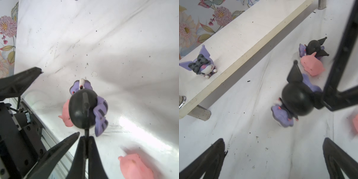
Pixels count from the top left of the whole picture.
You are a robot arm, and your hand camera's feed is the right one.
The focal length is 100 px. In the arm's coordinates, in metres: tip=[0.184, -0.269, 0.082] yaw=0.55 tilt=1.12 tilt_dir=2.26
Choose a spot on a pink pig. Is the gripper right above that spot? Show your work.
Pink pig: pixel (312, 66)
Spot straight below the gripper: (287, 152)
Error right in the image ≈ 0.064 m
Error up in the image ≈ 0.126 m
Image right, in the arm's axes = (cos(yaw), sin(yaw)) = (cos(0.55), sin(0.55)) = (0.853, 0.523)
Image up, in the arm's axes = (-sin(yaw), cos(yaw)) = (-0.523, 0.853)
Move = error right · image right + error up · image up = 0.064 · (0.853, 0.523) + 0.126 · (-0.523, 0.853) = (-0.011, 0.141) m
Target = tip + move = (0.184, -0.269) + (-0.011, 0.141) = (0.173, -0.128) m
Distance to move = √((-0.011)² + 0.141²) = 0.141 m
Lined up (within 0.02 m)? 0.141 ≥ 0.02, so no
